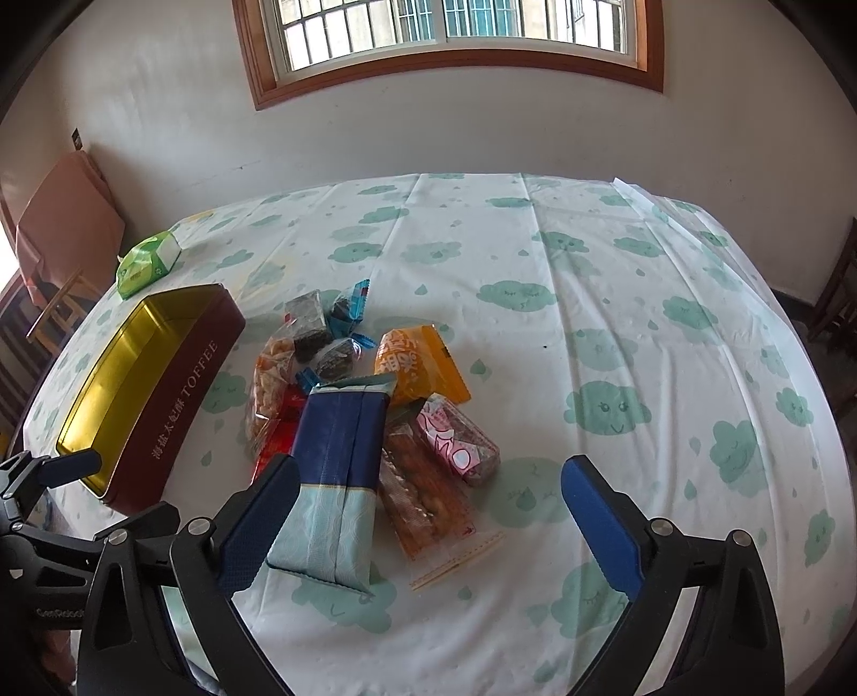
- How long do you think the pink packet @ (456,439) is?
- approximately 54 millimeters
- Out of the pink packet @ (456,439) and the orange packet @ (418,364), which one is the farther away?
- the orange packet
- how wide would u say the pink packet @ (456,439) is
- approximately 27 millimeters
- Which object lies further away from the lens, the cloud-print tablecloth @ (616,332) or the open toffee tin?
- the cloud-print tablecloth
